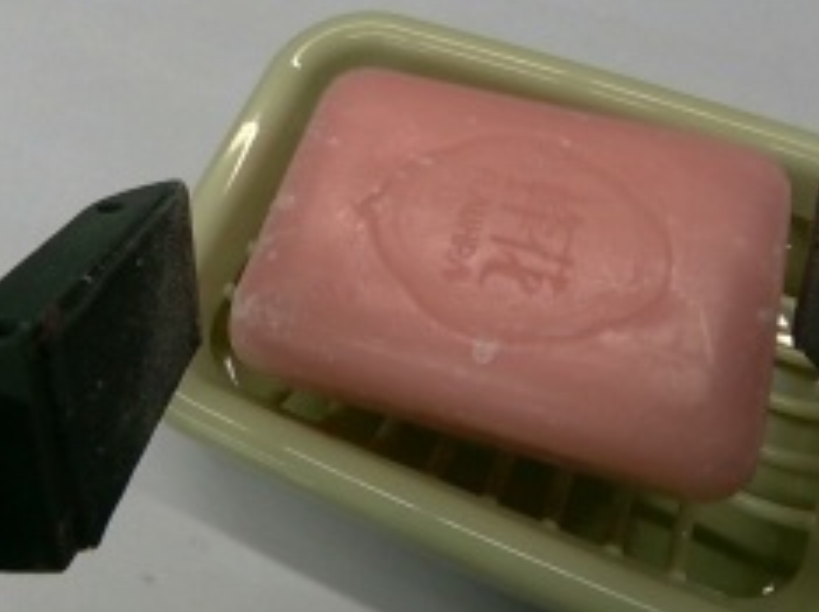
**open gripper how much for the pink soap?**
about 2.1 inches

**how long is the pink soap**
about 3.0 inches

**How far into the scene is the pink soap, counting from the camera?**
about 4.3 inches

